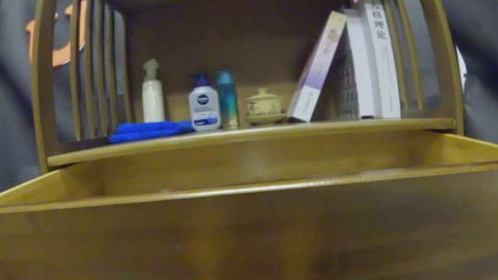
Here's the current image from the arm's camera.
Question: distance from camera to the blue cloth @ (151, 130)?
Answer: 559 millimeters

Question: For this image, determine the depth of the pump bottle @ (153, 92).
Answer: 659 millimeters

Question: What's the camera's distance to the countertop @ (246, 132)?
Answer: 350 millimeters

Question: Is the spot at (261, 208) more in the foreground than the spot at (467, 84)? (Y/N)
Answer: Y

Question: how much deeper in the frame is the spot at (165, 115) than the spot at (425, 176)
Answer: 579 millimeters

